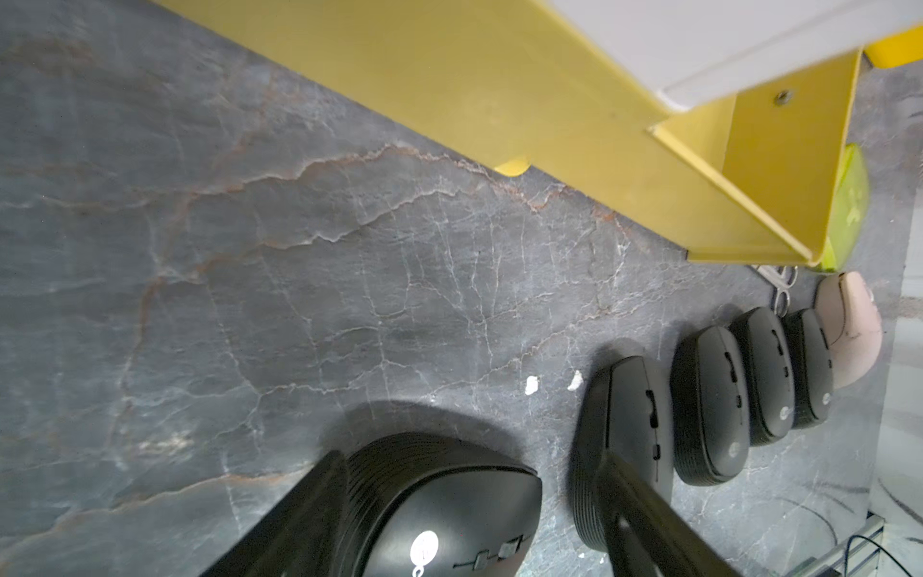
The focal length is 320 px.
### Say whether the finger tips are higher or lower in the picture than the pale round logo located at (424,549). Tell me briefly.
The finger tips are higher in the picture.

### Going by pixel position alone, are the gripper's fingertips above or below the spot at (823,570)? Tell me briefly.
In the photo, the gripper's fingertips are above the spot at (823,570).

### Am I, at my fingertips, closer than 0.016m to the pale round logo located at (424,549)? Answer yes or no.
No

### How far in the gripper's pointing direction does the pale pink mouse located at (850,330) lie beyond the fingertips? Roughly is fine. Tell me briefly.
0.17m forward.

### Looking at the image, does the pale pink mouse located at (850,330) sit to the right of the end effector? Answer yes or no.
Yes

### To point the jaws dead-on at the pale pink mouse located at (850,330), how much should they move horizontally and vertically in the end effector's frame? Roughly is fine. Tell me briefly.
It's 0.34m right and 0.07m down in the gripper's frame.

